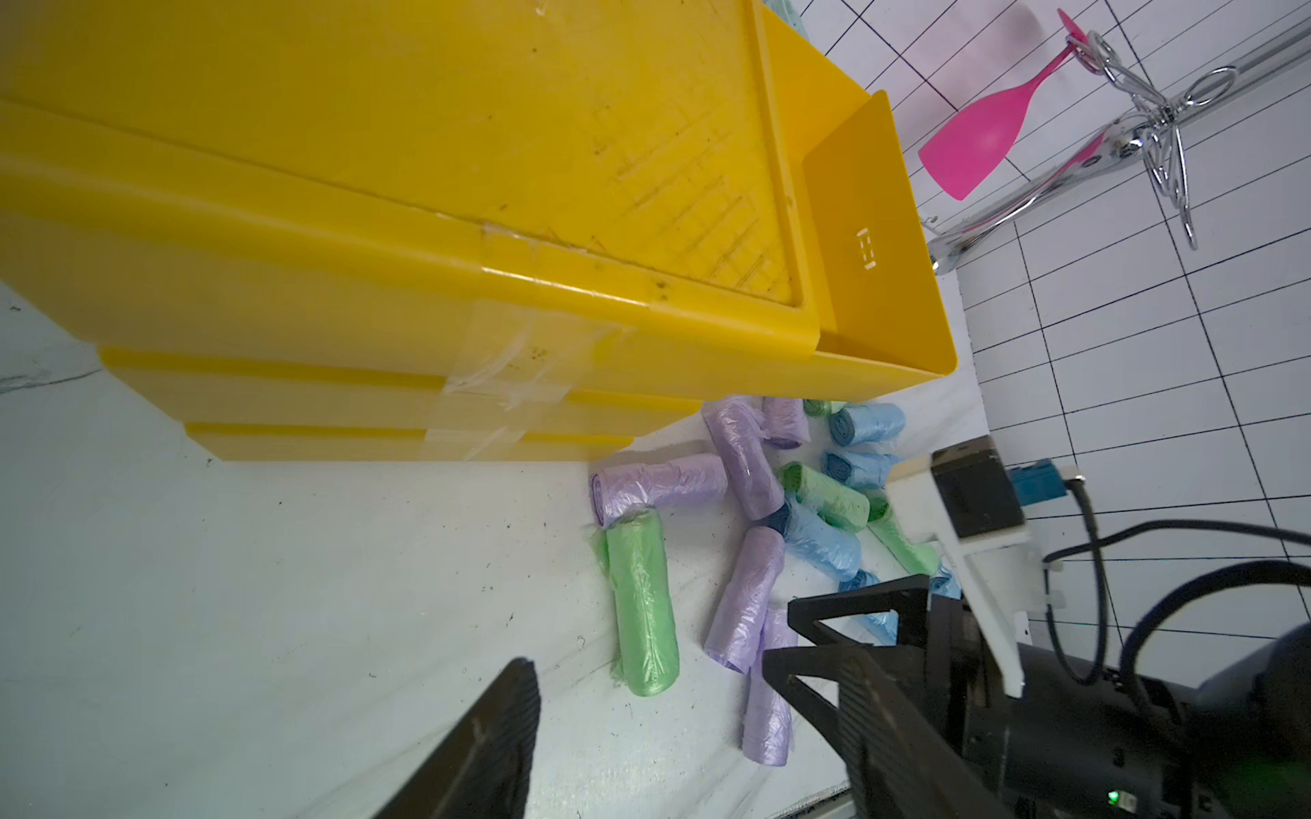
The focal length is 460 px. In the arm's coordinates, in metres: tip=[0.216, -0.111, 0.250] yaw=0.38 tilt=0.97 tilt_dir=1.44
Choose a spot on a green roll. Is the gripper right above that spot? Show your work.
Green roll: at (635, 538)
Going straight down, the gripper lands at: (451, 612)
Offset right in the image ≈ 0.105 m
Offset up in the image ≈ 0.043 m
Image right, in the arm's axes = (cos(yaw), sin(yaw)) = (cos(0.38), sin(0.38)) = (0.929, 0.371)
Image up, in the arm's axes = (-sin(yaw), cos(yaw)) = (-0.371, 0.929)
Move = offset right × image right + offset up × image up = 0.105 × (0.929, 0.371) + 0.043 × (-0.371, 0.929) = (0.082, 0.079) m
New position = tip + move = (0.216, -0.111) + (0.082, 0.079) = (0.298, -0.032) m
Distance to move = √(0.082² + 0.079²) = 0.114 m
Lined up (within 0.02 m)? 0.114 ≥ 0.02, so no
